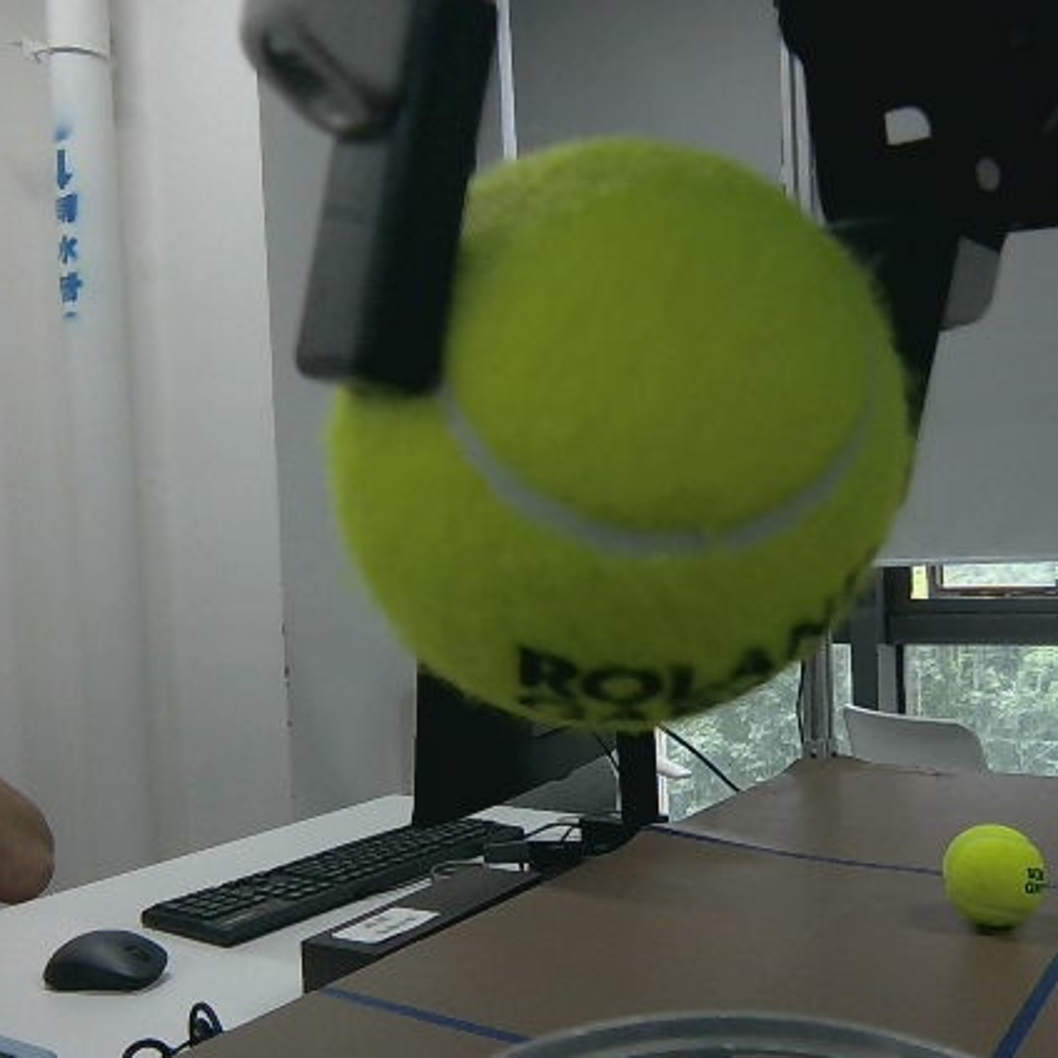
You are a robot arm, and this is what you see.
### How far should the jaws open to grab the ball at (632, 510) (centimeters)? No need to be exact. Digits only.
5

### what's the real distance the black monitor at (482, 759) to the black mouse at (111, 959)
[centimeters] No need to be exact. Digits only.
36

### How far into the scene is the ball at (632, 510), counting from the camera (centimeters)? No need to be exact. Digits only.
11

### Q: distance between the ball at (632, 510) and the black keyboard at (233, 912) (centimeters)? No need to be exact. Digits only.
118

